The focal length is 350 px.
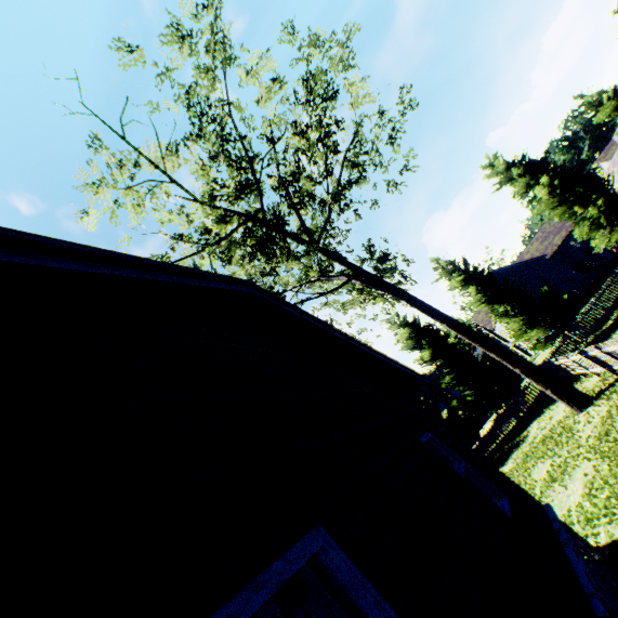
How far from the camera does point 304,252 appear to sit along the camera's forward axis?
826 inches

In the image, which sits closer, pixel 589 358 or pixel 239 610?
pixel 239 610

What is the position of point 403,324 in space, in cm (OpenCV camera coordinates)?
(799, 126, 2966)

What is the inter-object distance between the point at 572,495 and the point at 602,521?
98.2 inches

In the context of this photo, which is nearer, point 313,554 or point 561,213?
point 313,554

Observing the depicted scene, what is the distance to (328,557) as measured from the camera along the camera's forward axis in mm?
2085

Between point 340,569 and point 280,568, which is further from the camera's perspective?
point 340,569

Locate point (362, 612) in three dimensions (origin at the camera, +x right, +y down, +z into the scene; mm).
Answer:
(304, 1753, 1993)

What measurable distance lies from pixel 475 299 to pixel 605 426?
19.4m

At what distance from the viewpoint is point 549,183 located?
27.3m

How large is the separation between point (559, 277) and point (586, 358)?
40.7m

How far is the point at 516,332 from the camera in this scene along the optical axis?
2754 centimetres

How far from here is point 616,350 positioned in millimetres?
10406

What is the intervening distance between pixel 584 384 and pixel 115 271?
806 inches

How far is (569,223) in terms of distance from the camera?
56363 millimetres

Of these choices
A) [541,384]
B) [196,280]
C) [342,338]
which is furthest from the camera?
[541,384]

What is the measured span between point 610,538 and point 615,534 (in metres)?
0.12

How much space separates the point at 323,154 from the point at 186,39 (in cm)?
777

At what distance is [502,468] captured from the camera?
61.2 ft

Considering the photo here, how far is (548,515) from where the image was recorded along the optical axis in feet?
21.8

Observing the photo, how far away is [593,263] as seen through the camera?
2108 inches

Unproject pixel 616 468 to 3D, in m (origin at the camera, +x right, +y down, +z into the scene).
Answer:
(7.16, 3.71, 8.16)

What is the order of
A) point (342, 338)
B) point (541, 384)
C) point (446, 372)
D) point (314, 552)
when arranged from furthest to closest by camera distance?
point (446, 372) → point (541, 384) → point (342, 338) → point (314, 552)
